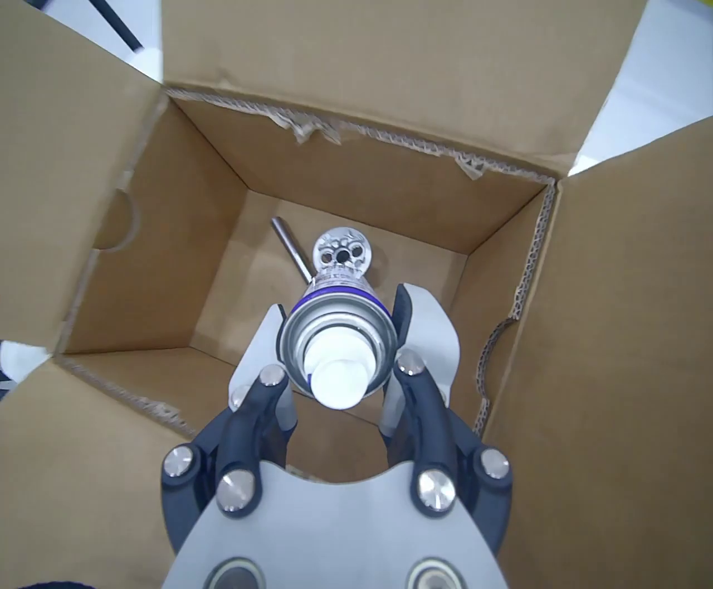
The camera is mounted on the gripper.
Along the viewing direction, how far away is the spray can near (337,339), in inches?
3.3
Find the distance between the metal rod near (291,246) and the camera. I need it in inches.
12.4
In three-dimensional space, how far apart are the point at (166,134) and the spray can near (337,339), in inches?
9.5
